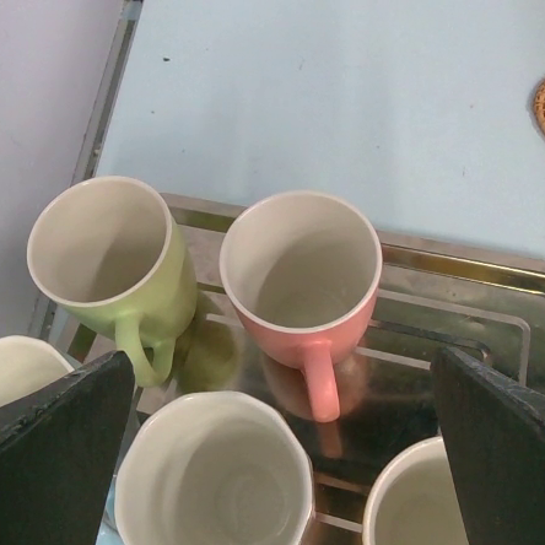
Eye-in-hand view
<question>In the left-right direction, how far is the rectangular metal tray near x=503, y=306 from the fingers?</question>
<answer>right: 14.8 cm</answer>
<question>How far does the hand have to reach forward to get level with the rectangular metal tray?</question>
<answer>13.9 cm</answer>
